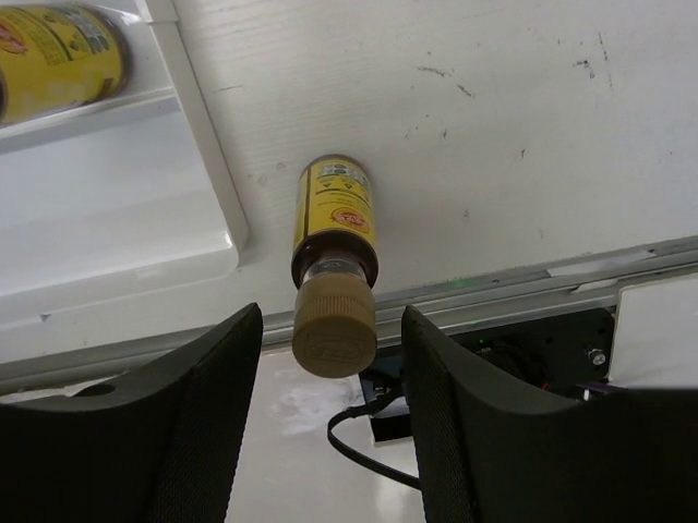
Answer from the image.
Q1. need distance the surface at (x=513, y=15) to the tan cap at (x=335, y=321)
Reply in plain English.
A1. Looks like 196 mm.

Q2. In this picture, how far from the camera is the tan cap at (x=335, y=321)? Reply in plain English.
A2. Roughly 134 mm.

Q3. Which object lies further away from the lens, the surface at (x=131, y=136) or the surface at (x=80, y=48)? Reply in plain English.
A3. Probably the surface at (x=131, y=136).

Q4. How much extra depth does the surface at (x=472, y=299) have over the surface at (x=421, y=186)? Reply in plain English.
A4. It's 57 mm farther away.

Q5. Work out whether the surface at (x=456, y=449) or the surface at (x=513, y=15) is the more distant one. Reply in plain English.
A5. I think the surface at (x=513, y=15).

